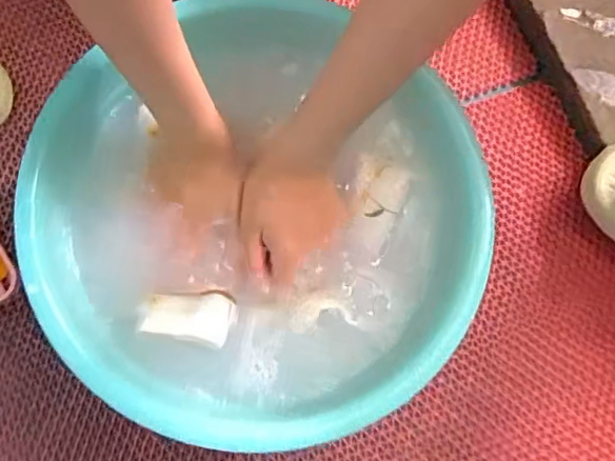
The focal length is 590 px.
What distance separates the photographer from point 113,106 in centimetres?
44.8

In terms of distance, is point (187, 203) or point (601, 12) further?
point (601, 12)

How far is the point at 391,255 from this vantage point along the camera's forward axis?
1.513 feet

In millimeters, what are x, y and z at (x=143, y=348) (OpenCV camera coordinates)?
(-120, 84, 417)

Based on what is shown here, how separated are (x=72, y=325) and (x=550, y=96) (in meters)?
0.496

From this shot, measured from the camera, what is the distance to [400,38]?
33.2cm

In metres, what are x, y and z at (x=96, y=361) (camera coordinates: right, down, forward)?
(-0.144, 0.087, 0.385)

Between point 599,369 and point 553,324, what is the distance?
0.177 feet

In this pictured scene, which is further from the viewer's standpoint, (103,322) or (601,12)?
(601,12)

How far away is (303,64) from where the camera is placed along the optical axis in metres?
0.475

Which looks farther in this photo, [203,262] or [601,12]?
[601,12]

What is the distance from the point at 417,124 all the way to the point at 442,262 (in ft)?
0.358

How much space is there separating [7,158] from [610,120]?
0.561m

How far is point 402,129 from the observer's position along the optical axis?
1.541 feet

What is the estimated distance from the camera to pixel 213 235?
17.54 inches

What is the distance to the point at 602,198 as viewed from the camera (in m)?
0.537

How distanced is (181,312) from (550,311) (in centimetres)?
34.1

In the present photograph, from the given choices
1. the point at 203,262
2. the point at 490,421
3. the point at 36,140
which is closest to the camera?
the point at 36,140

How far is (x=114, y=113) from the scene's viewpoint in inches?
17.73

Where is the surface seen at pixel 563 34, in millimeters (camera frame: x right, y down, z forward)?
(239, -190, 583)

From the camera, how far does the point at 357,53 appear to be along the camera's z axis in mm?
357

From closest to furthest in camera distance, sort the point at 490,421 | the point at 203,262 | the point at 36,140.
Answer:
1. the point at 36,140
2. the point at 203,262
3. the point at 490,421

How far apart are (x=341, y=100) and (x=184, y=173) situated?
0.140 metres
